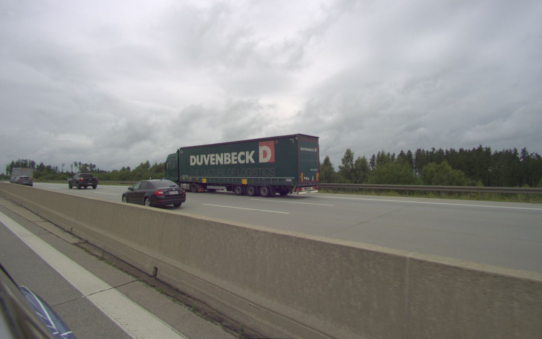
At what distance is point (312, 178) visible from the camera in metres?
16.8

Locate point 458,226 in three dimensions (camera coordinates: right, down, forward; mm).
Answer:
(5942, 1748, 8733)

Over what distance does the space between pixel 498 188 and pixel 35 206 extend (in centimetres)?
2255

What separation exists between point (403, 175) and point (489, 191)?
2483cm

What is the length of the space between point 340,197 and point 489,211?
8557mm

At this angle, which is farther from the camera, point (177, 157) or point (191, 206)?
point (177, 157)

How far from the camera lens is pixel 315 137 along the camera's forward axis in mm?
16757

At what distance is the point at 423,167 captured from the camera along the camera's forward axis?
54457 mm

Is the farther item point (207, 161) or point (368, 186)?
point (207, 161)

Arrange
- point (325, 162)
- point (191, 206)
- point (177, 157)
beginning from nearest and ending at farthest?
point (191, 206), point (325, 162), point (177, 157)

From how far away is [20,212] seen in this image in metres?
11.6

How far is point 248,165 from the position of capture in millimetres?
20397

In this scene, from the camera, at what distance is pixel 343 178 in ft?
59.7

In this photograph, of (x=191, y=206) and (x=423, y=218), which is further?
(x=191, y=206)

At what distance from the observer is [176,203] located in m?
12.0

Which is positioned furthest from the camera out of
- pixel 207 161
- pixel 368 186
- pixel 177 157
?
pixel 177 157

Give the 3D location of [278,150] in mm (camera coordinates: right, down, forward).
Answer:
(774, -1156, 18533)

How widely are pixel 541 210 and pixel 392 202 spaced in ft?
19.5

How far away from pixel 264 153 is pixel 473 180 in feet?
145

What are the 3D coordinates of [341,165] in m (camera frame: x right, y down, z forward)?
(4.75, -0.21, 18.03)

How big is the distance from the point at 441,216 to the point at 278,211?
638 cm

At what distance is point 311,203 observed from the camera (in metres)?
15.6

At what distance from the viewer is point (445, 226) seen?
28.9 ft
